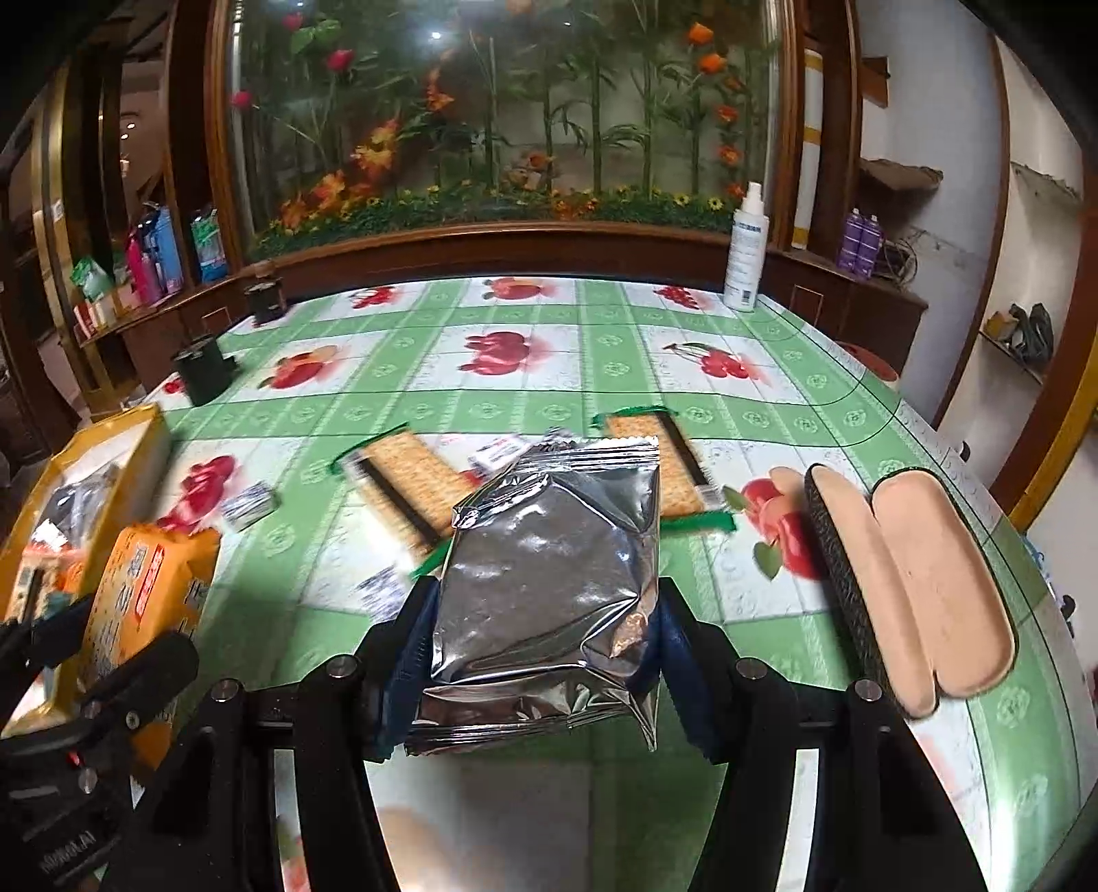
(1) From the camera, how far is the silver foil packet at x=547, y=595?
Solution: Roughly 0.104 m.
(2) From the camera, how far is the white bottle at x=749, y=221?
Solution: Roughly 0.401 m.
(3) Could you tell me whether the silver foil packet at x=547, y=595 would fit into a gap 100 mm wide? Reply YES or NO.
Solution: YES.
